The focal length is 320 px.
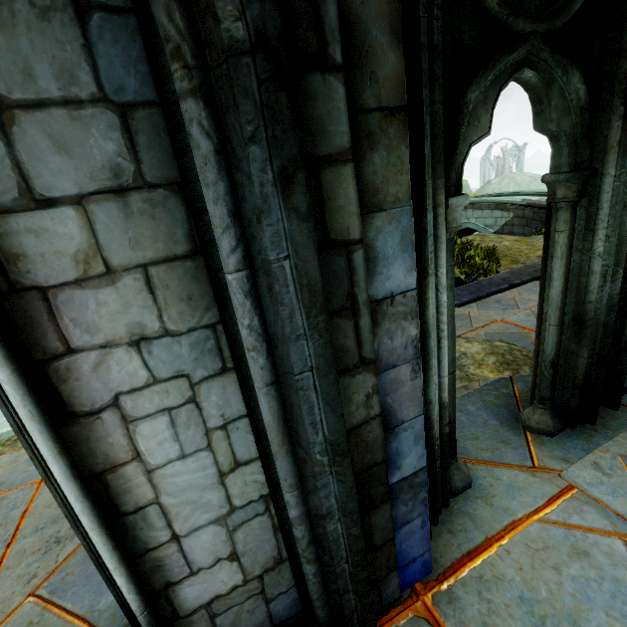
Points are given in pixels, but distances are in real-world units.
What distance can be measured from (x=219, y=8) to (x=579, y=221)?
106 inches

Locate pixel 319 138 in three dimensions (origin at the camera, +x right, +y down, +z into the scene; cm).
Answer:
(2, -56, 102)

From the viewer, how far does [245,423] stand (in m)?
1.30

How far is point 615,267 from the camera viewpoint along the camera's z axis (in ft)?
7.94

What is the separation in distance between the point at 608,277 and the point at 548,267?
0.42 meters

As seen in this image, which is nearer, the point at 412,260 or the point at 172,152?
the point at 172,152

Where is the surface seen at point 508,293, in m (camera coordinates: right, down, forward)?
(3.80, -0.40, 6.24)

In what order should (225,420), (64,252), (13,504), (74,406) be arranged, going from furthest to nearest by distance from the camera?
1. (13,504)
2. (225,420)
3. (74,406)
4. (64,252)

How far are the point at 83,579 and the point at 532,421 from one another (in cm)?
387

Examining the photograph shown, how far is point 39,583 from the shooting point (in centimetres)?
236

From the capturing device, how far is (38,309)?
0.93 metres

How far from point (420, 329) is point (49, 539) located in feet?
11.5

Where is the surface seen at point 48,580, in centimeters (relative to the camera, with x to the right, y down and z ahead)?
(-198, 200, 237)

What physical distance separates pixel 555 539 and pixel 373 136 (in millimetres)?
2697

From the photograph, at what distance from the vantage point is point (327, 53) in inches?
37.7

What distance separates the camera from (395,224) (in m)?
1.26

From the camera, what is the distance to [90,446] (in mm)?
1080

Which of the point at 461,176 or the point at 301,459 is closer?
the point at 301,459

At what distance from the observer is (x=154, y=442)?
3.82ft

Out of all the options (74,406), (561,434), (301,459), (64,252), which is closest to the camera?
(64,252)

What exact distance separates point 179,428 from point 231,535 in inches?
24.1

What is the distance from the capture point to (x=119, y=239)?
96 cm

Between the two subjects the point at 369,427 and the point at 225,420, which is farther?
the point at 369,427
